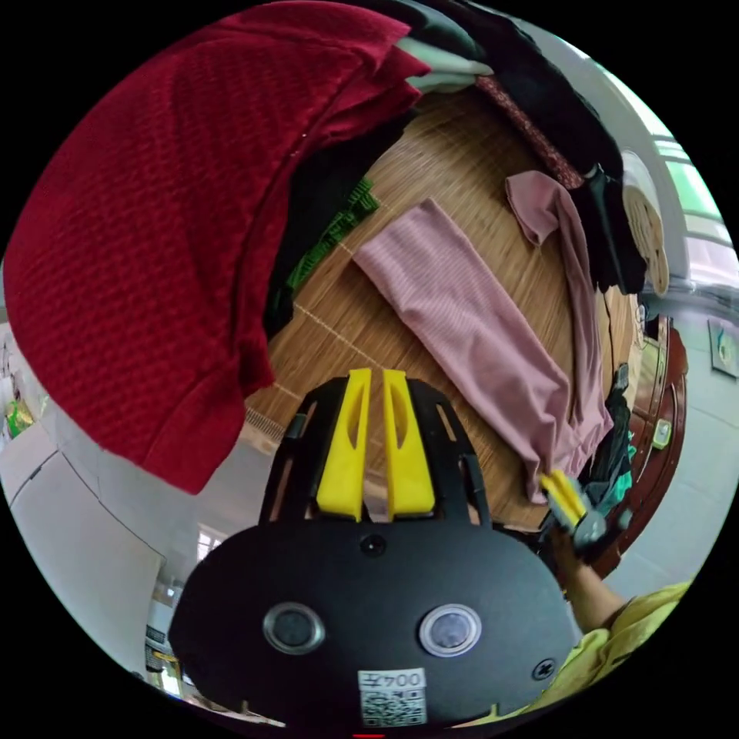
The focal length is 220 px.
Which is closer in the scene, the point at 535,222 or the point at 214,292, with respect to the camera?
the point at 214,292

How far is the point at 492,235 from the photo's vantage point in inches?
10.86

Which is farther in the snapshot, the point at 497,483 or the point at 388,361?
the point at 497,483

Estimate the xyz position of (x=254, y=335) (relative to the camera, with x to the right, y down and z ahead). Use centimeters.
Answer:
(-8.5, -2.8, 13.8)

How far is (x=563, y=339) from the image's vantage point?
0.40 meters

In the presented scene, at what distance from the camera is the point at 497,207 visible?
0.27 m

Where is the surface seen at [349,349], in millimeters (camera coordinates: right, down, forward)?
(-28, -29, 238)

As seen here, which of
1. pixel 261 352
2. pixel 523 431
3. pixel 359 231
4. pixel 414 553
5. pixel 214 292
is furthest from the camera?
pixel 523 431

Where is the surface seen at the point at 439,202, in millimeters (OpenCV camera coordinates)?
(89, -241, 237)

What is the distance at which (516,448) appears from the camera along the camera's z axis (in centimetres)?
38.0

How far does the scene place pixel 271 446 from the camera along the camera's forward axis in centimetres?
23.5

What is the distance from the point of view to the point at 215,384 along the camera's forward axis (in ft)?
0.41

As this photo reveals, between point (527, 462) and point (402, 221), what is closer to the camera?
point (402, 221)

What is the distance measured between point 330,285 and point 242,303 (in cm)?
12.0

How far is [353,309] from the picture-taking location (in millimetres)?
231

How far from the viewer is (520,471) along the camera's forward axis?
1.450ft

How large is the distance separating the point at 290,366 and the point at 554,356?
20.88 inches

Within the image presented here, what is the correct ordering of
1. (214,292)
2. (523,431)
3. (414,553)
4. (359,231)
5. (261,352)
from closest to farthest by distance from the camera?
(414,553), (214,292), (261,352), (359,231), (523,431)

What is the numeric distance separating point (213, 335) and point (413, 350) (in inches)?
8.43

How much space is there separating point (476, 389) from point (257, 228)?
1.078ft

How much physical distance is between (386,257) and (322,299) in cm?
8.9

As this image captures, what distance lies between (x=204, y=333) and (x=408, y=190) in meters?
0.28

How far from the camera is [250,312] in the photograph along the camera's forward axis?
5.01 inches
